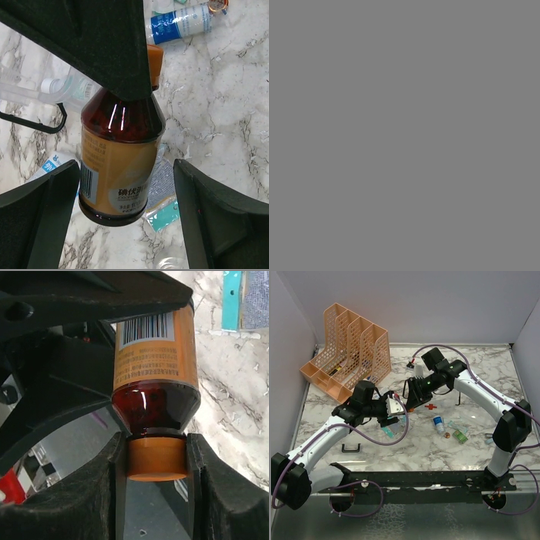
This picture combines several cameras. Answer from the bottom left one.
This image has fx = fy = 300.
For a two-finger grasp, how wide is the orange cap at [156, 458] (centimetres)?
About 2.0 cm across.
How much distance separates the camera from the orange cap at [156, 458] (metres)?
Maybe 0.117 m.
